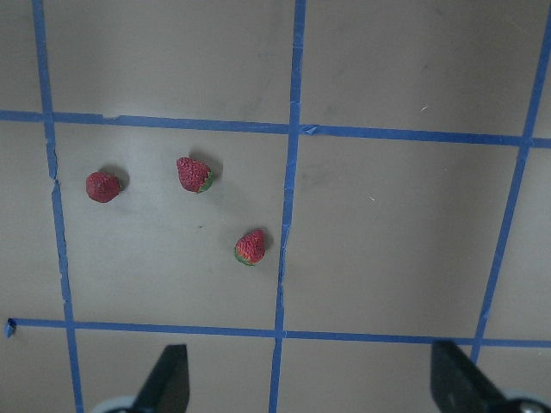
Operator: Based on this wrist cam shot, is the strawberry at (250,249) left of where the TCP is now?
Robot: Yep
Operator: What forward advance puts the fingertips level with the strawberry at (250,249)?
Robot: 24.6 centimeters
